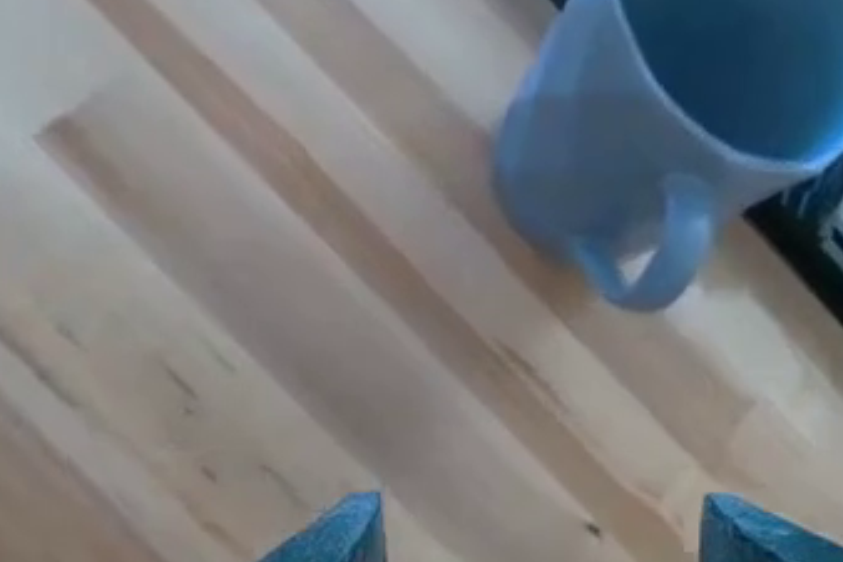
Q: How distant is the cup from the gripper fingertips? Answer in a sentence.
A: Measured from the fingertips, the cup is 13.1 cm away.
